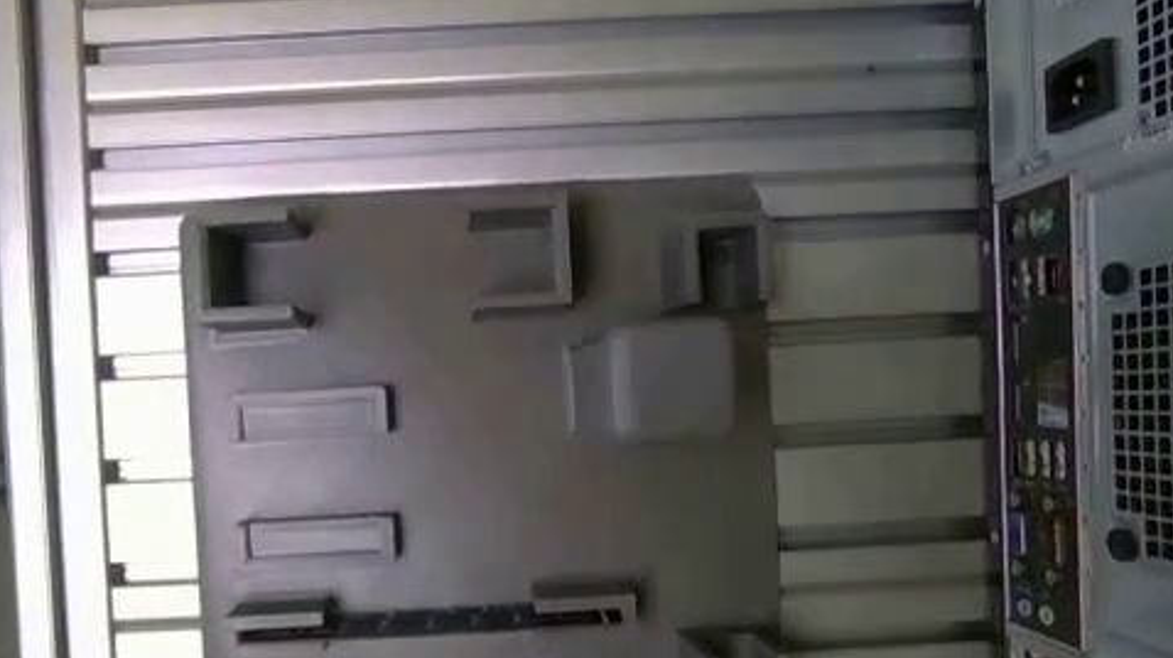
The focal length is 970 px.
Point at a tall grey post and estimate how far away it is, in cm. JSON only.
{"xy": [653, 381], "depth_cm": 22.3}
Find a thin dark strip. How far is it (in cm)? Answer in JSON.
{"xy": [433, 619], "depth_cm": 35.7}
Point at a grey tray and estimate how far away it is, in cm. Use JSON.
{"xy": [445, 433], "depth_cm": 35.9}
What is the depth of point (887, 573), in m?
0.369
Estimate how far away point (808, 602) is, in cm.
36.9
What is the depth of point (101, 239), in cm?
36.7
